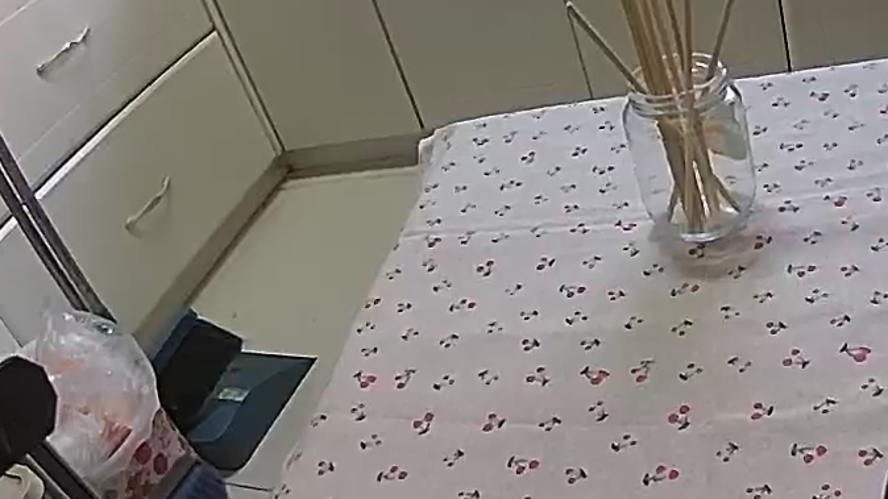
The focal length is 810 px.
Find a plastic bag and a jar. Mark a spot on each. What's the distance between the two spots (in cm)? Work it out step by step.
Plastic bag: at (108, 436), depth ≈ 82.6 cm
Jar: at (687, 138), depth ≈ 52.3 cm
Offset in the image plane ≈ 67.9 cm
Depth offset = 82.6 - 52.3 = 30.3 cm
Straight-line distance = sqrt(offset in the image plane^2 + depth offset^2) = sqrt(67.9^2 + 30.3^2) = 74.4 cm
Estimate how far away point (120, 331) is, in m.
0.90
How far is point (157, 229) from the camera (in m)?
1.41
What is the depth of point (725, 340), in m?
0.49
